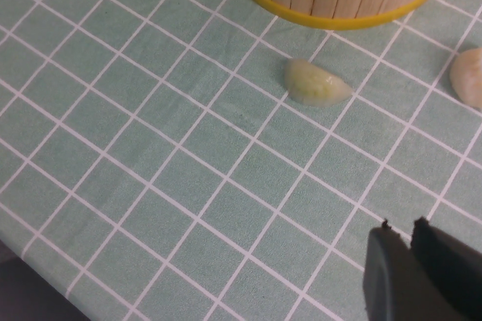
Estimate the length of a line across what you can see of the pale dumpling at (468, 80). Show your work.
Actual size ≈ 4.4 cm
Endpoints: (467, 50), (470, 106)
Size in the image = √((470 − 467)² + (106 − 50)²) = 56 px
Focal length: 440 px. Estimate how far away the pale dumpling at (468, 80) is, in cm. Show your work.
Depth = focal length × actual size / size in the image = 440 × 4.4 / 56 = 34.6 cm
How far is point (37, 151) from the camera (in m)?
0.370
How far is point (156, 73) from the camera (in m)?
0.385
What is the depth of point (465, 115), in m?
0.358
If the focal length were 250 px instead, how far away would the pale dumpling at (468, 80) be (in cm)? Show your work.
Depth = focal length × actual size / size in the image = 250 × 4.4 / 56 = 19.6 cm
